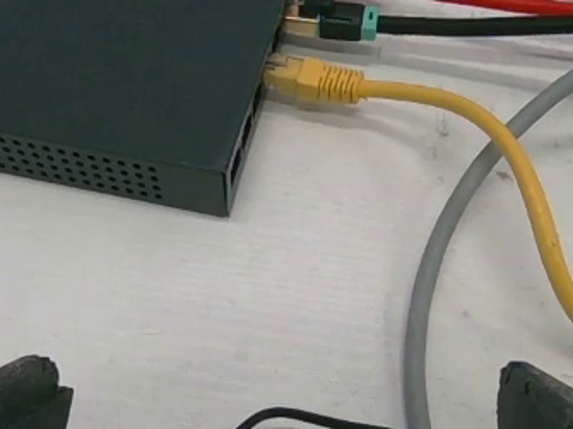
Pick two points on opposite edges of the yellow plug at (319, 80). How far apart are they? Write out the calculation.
Real span ~ 3.4 cm
Edge pixels: (264, 73), (360, 86)
Span in pixels = sqrt((360 - 264)**2 + (86 - 73)**2) = 97 px
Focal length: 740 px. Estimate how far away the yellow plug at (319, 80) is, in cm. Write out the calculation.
Depth = focal length * real span / span in pixels = 740 * 3.4 / 97 = 25.9 cm
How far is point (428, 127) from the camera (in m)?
0.271
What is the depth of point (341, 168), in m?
0.260
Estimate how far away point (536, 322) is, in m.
0.236
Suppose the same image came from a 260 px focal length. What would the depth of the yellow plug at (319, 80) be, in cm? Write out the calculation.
Depth = focal length * real span / span in pixels = 260 * 3.4 / 97 = 9.1 cm
